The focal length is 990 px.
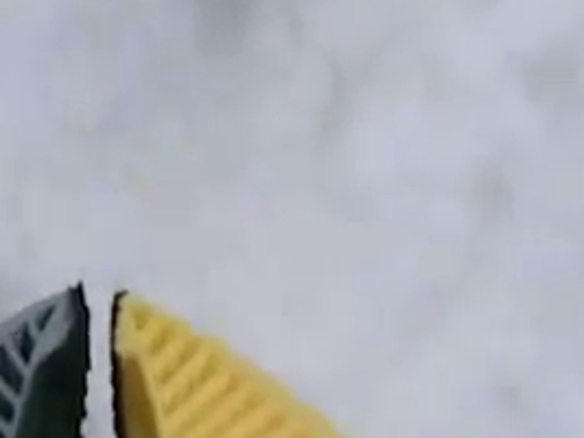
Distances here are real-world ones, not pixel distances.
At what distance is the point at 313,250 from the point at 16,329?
0.184 feet

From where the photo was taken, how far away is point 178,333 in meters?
0.119

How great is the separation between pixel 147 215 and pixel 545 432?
0.067 metres

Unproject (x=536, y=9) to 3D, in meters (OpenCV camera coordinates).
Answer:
(0.039, -0.034, 0.164)

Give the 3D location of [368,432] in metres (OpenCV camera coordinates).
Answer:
(0.011, 0.031, 0.150)

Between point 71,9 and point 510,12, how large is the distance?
0.243 ft

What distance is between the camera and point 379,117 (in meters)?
0.162

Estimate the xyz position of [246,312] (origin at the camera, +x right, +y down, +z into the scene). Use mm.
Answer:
(-7, 15, 155)

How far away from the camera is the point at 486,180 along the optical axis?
158 millimetres

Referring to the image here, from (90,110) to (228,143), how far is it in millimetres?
25

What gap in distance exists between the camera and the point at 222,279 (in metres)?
0.157

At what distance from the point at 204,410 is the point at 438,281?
0.057 m

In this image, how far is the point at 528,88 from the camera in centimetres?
16.1

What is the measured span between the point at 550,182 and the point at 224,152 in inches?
1.98

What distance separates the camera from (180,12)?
0.552ft

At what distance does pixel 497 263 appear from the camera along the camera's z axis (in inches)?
6.09

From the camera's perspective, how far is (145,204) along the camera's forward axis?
0.161 metres

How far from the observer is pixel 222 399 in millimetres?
110
